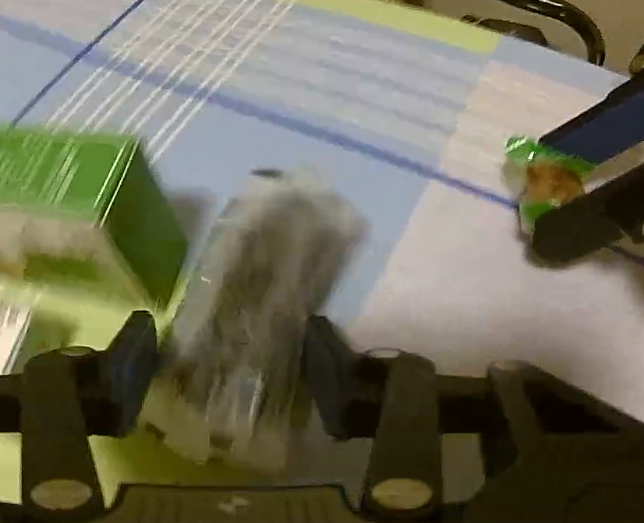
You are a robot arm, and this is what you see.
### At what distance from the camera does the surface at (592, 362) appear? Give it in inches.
6.7 inches

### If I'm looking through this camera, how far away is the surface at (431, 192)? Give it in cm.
20.9 centimeters

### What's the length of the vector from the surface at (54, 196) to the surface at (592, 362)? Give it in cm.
16.9 centimeters

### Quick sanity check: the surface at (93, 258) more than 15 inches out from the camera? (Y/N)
N

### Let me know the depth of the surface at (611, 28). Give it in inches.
27.3 inches

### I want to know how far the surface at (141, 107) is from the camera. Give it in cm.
23.8 centimeters

